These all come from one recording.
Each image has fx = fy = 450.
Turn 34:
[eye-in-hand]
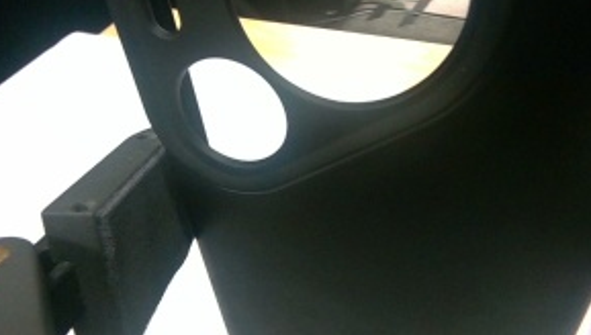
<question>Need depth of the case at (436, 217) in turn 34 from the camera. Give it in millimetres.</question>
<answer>72</answer>
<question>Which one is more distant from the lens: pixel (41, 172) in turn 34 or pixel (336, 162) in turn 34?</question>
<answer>pixel (41, 172) in turn 34</answer>
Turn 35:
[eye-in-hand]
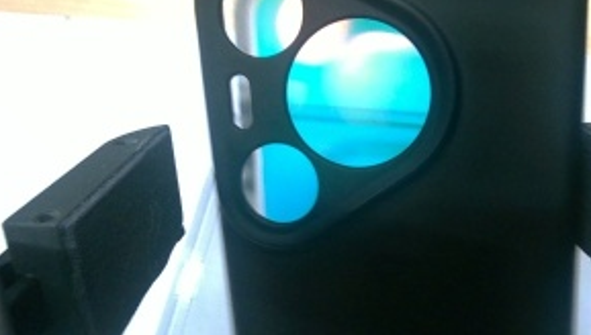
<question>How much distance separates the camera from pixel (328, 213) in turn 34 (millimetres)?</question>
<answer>77</answer>
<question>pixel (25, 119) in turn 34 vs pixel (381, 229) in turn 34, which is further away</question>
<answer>pixel (25, 119) in turn 34</answer>
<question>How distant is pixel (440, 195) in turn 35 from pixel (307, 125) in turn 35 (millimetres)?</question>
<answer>29</answer>
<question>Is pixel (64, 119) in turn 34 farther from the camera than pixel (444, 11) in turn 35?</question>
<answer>Yes.</answer>
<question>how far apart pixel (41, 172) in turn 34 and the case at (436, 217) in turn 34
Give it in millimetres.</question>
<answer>445</answer>
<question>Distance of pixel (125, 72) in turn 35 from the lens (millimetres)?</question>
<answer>240</answer>
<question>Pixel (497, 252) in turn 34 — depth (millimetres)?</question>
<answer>73</answer>
